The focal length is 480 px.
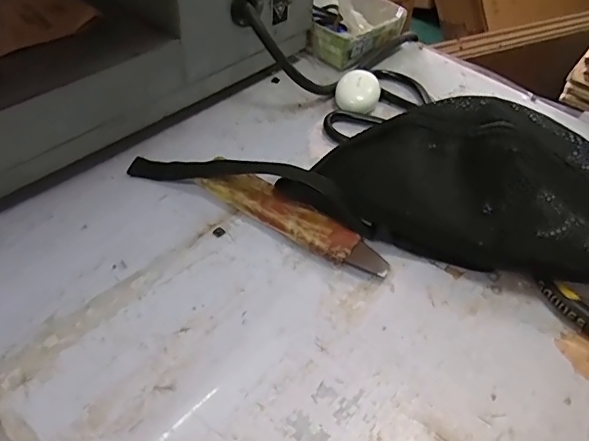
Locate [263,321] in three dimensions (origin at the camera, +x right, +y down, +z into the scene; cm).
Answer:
(-2.2, 7.3, 34.9)

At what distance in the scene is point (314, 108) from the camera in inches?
20.74

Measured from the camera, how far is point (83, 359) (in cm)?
32.4

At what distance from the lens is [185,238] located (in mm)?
400

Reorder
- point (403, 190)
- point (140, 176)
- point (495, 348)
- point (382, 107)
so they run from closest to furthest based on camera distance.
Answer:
point (495, 348) → point (403, 190) → point (140, 176) → point (382, 107)

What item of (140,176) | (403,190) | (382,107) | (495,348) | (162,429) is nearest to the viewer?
(162,429)

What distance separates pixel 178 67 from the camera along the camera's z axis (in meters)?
0.45

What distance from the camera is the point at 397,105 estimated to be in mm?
541

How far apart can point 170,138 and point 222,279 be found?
0.593 feet

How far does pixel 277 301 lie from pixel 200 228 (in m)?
0.10

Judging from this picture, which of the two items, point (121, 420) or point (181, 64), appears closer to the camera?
point (121, 420)

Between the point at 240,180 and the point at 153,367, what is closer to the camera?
the point at 153,367

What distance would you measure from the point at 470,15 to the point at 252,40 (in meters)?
1.94

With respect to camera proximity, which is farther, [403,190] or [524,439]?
[403,190]

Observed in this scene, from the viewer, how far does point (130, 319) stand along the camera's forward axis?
0.35 meters

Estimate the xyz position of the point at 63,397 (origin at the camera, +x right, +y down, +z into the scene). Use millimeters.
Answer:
(-147, 112, 306)

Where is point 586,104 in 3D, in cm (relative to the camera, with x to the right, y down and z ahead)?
(32.1, -12.8, 53.1)

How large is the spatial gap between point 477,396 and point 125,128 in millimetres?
364

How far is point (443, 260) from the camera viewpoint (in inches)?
15.20

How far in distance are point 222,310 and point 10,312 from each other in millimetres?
151

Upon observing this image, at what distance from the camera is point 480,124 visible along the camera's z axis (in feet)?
1.25

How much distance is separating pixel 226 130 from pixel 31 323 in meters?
0.25

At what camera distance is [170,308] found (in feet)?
1.16
